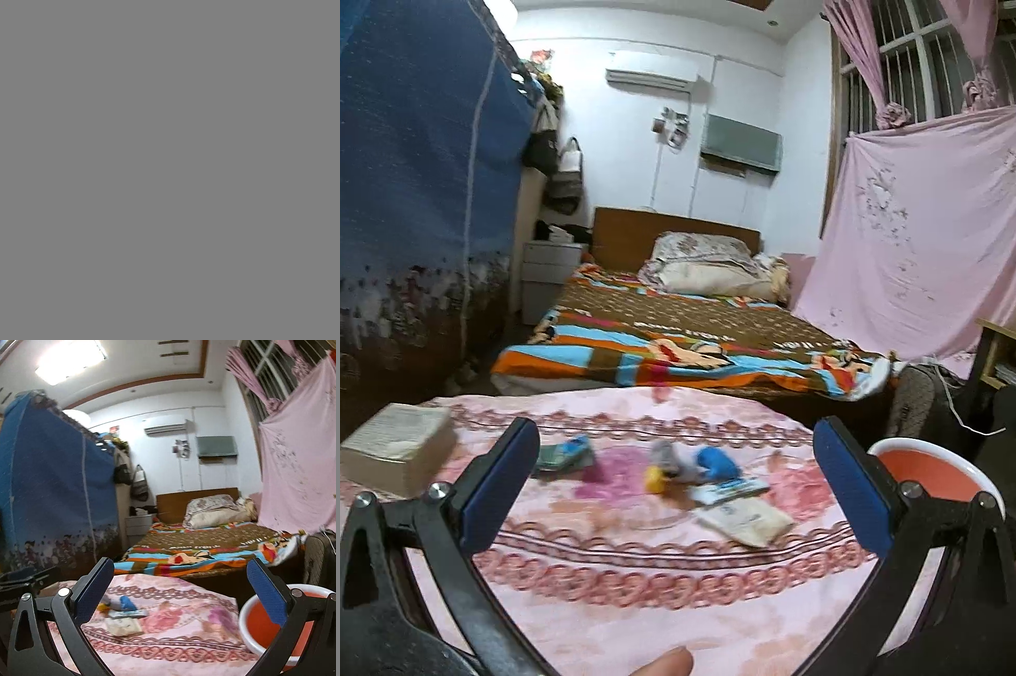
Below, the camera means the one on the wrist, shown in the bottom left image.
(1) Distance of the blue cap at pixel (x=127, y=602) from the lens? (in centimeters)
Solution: about 27.9 centimeters
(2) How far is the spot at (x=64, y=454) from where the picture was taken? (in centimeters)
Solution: about 101.9 centimeters
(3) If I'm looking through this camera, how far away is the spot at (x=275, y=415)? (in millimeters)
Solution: about 1150 millimeters
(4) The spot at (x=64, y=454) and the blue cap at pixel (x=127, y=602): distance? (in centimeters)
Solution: about 122.2 centimeters
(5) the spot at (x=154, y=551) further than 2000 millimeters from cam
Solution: no
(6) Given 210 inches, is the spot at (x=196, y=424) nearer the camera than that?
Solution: yes
